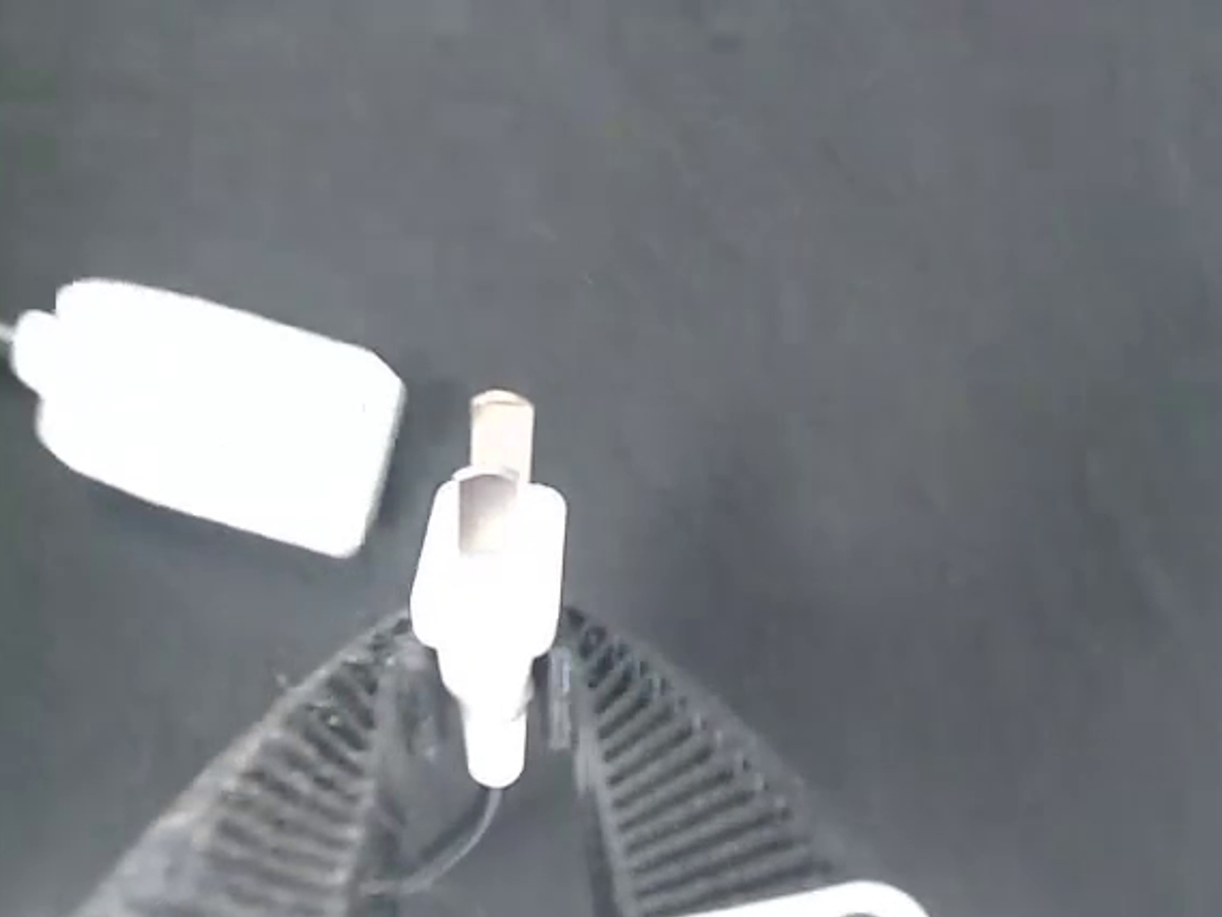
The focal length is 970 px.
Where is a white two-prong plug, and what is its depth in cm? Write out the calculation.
Location: (492, 563)
Edge pixels: (418, 570), (560, 605)
Size in pixels = √((560 - 418)² + (605 - 570)²) = 146 px
True size ≈ 1.8 cm
Depth = focal length · true size / size in pixels = 970 · 1.8 / 146 = 12.0 cm
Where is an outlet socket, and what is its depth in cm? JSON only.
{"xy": [205, 439], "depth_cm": 15.2}
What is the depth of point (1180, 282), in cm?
18.8
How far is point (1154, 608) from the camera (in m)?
0.19
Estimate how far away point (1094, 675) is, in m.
0.19
